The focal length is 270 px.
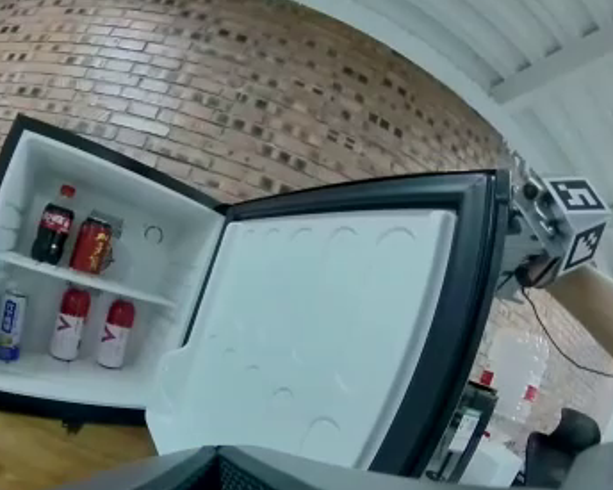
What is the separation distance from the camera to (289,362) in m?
0.267

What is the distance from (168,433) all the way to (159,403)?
61 millimetres

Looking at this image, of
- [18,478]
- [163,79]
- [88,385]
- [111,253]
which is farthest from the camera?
[163,79]

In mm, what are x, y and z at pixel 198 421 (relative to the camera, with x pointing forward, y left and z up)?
(308, 141, -252)

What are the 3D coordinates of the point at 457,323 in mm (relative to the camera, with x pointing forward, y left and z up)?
(183, -106, -49)

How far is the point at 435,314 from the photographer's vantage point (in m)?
0.196

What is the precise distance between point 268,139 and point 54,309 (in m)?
0.911

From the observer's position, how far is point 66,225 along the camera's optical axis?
1.257ft

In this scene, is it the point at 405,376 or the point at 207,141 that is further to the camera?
the point at 207,141

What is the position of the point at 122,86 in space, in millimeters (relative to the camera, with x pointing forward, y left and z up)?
(844, 648, 665)

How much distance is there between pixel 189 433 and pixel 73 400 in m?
0.234

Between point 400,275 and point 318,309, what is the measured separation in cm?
8.6

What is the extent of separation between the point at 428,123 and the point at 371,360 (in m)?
1.452

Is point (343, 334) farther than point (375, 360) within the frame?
Yes

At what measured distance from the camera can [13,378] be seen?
237 millimetres

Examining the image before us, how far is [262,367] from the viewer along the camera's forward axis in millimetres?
285

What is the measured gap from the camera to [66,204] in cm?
40.4

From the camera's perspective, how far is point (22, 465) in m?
0.142

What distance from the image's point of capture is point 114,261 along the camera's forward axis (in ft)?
1.721

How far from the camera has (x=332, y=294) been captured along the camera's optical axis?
268 mm

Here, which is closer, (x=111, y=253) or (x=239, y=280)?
(x=239, y=280)

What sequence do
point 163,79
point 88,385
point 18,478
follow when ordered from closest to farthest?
point 18,478, point 88,385, point 163,79

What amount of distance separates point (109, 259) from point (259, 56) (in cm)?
103.7
